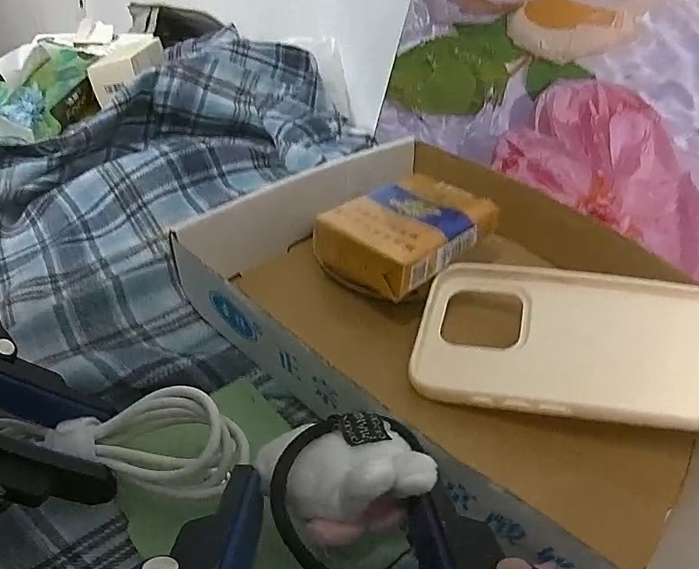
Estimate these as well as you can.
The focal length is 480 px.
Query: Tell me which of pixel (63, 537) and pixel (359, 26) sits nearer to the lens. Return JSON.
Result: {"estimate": "pixel (63, 537)"}
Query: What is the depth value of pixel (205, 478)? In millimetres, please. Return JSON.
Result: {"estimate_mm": 133}
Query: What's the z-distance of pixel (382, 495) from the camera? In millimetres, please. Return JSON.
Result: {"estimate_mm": 95}
